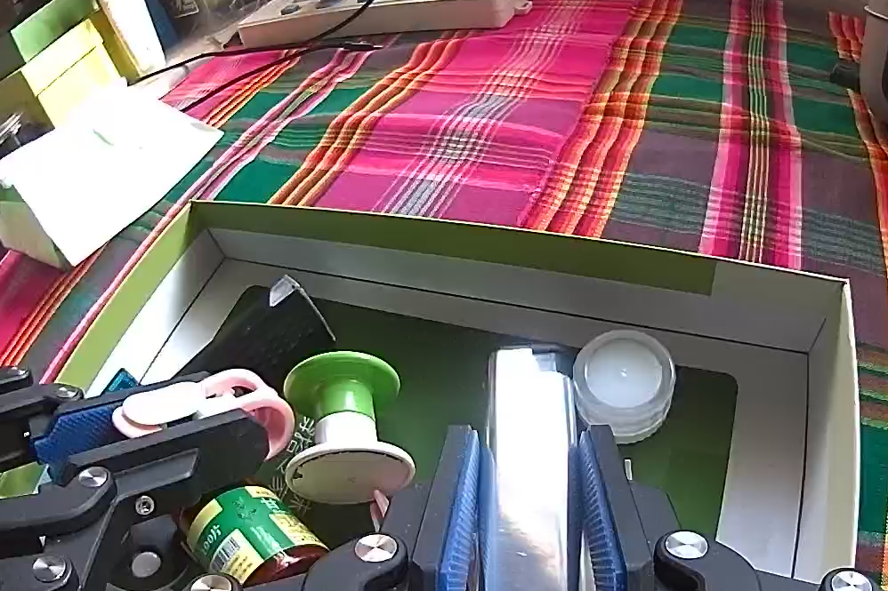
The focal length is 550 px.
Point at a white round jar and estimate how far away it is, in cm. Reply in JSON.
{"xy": [625, 380], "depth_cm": 14.0}
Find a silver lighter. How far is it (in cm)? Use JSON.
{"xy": [528, 491], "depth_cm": 11.2}
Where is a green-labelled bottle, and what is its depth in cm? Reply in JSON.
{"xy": [247, 531], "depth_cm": 11.0}
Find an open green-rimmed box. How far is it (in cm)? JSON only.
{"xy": [826, 385], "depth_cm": 13.2}
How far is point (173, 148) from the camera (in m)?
0.28
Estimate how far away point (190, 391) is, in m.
0.12
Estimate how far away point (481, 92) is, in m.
0.29
